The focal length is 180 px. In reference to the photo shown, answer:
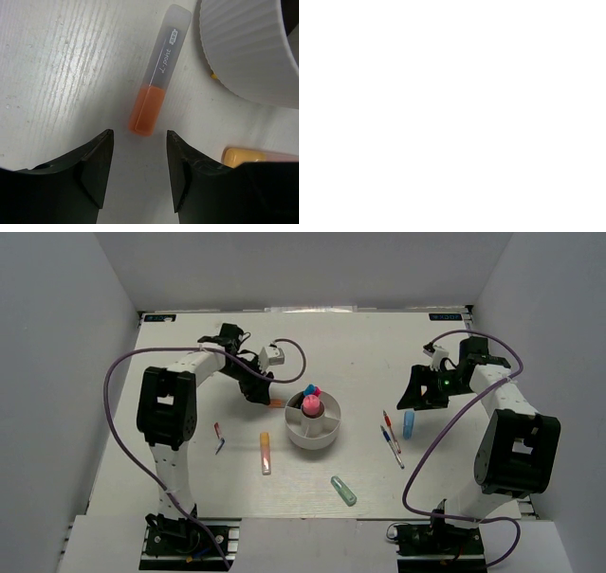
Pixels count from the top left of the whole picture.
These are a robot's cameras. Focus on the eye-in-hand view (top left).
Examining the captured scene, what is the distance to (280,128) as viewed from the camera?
216mm

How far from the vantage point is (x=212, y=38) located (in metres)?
0.14

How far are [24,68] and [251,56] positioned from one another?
166 millimetres

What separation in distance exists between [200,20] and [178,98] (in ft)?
0.23

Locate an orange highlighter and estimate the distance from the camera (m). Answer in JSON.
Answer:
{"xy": [156, 77], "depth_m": 0.161}

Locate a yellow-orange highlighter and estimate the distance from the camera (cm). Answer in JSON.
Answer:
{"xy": [252, 156], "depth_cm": 19.5}

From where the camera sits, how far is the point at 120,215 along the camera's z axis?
7.33 inches

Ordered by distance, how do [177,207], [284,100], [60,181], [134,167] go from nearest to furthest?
1. [60,181]
2. [177,207]
3. [284,100]
4. [134,167]

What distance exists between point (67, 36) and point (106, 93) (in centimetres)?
5.6

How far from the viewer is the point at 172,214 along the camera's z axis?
20.0 centimetres

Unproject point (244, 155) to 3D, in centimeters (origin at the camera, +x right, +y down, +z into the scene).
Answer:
(10.4, 4.4, 19.2)

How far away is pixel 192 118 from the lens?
18.8cm

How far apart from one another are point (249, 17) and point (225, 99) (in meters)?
0.10

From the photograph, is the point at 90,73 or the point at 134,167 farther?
the point at 134,167

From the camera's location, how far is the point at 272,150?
0.717 feet

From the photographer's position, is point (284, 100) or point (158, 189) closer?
point (284, 100)

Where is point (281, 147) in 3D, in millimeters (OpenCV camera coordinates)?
(165, 41, 221)

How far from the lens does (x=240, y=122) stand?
202mm

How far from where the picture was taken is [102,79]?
16.2 cm

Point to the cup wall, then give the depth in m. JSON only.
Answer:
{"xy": [247, 51], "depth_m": 0.111}
